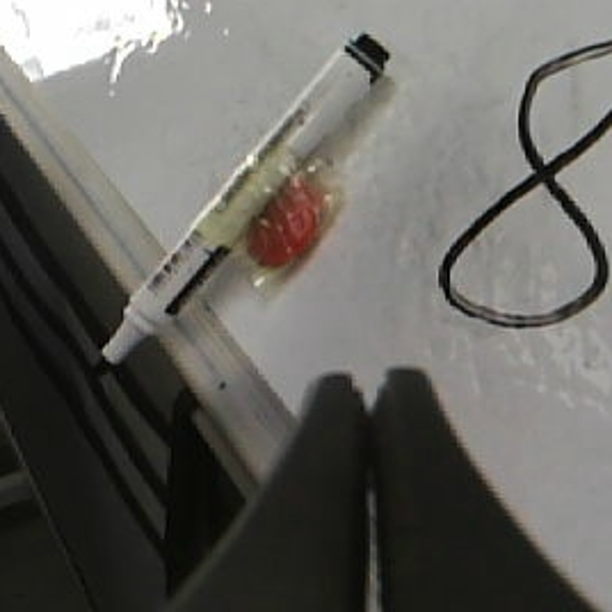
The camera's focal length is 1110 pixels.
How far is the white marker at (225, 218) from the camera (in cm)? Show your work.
Actual size ≈ 13.2 cm
Endpoints: (106, 358), (376, 42)
Size in pixels = √((376 - 106)² + (358 - 42)²) = 416 px
Distance from the camera = focal length × actual size / size in pixels = 1110 × 13.2 / 416 = 35.2 cm
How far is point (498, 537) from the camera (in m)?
0.080
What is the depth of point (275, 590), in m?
0.074
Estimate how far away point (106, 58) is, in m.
0.482
